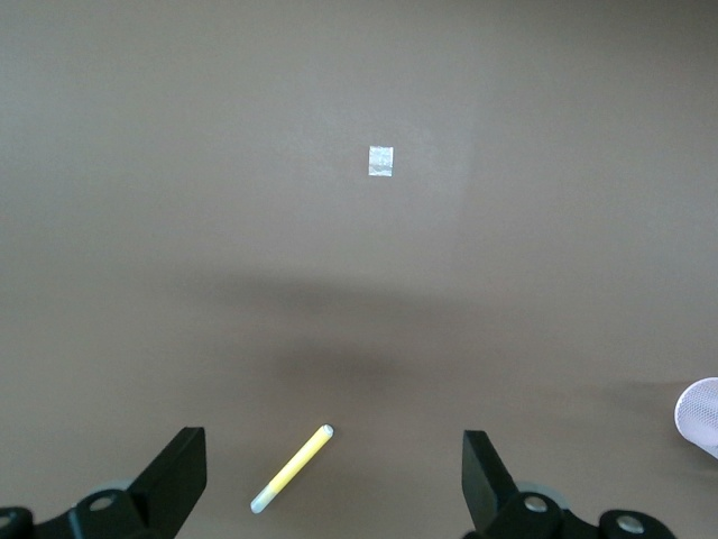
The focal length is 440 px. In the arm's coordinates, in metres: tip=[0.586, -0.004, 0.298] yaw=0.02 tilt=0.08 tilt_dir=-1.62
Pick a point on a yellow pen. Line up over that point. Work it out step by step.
Yellow pen: at (293, 467)
Where the gripper would land: (354, 285)
Gap right in the image ≈ -0.073 m
Gap up in the image ≈ -0.202 m
Image right, in the arm's axes = (cos(yaw), sin(yaw)) = (cos(0.02), sin(0.02)) = (1.000, 0.020)
Image up, in the arm's axes = (-sin(yaw), cos(yaw)) = (-0.020, 1.000)
Move = gap right × image right + gap up × image up = -0.073 × (1.000, 0.020) + (-0.202) × (-0.020, 1.000) = (-0.069, -0.203) m
Goal = tip + move = (0.586, -0.004) + (-0.069, -0.203) = (0.517, -0.207) m
Distance to move = √((-0.069)² + (-0.203)²) = 0.214 m
Lined up before the move (within 0.02 m)? 0.214 ≥ 0.02, so no
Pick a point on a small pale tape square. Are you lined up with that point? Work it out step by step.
Small pale tape square: at (381, 161)
Where the gripper would land: (354, 285)
Gap right in the image ≈ 0.033 m
Gap up in the image ≈ 0.129 m
Image right, in the arm's axes = (cos(yaw), sin(yaw)) = (cos(0.02), sin(0.02)) = (1.000, 0.020)
Image up, in the arm's axes = (-sin(yaw), cos(yaw)) = (-0.020, 1.000)
Move = gap right × image right + gap up × image up = 0.033 × (1.000, 0.020) + 0.129 × (-0.020, 1.000) = (0.030, 0.130) m
Goal = tip + move = (0.586, -0.004) + (0.030, 0.130) = (0.616, 0.126) m
Distance to move = √(0.030² + 0.130²) = 0.133 m
Lined up (within 0.02 m)? 0.133 ≥ 0.02, so no
